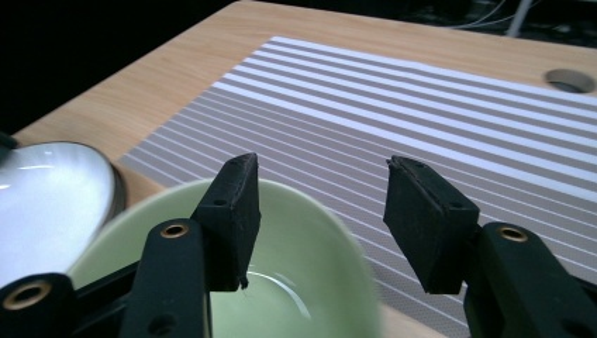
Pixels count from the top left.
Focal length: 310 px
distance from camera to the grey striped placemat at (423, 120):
31.9cm
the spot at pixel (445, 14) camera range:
182.8cm
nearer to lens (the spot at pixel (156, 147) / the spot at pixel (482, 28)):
The spot at pixel (156, 147)
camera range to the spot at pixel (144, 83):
42.7cm
